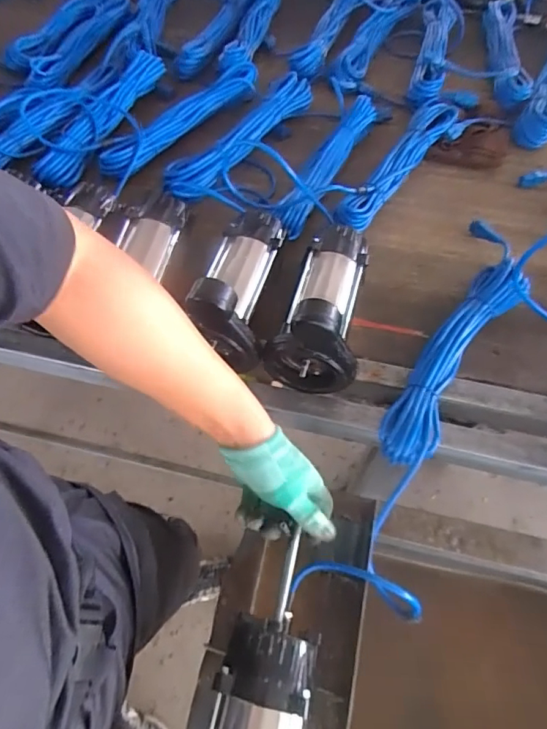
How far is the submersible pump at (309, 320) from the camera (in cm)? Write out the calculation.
Edge pixels: (330, 226), (313, 394)
Real size ≈ 23.0 cm
Size in pixels = sqrt((330 - 313)^2 + (394 - 226)^2) = 169 px
Focal length ≈ 480 px
Distance from the camera = focal length * real size / size in pixels = 480 * 23.0 / 169 = 65.3 cm
